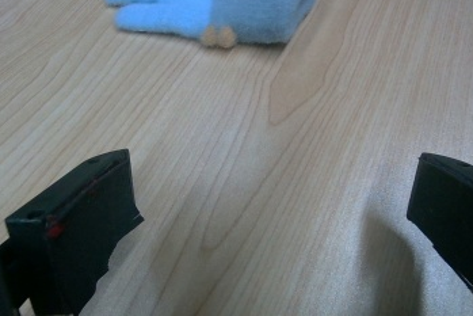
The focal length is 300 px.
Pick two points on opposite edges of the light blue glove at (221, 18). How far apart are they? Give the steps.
Actual span ≈ 10.5 cm
Endpoints: (115, 18), (302, 18)
Span in pixels = 302 - 115 = 187 px
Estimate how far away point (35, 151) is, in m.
0.13
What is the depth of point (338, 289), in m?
0.09
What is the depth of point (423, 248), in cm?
9.7
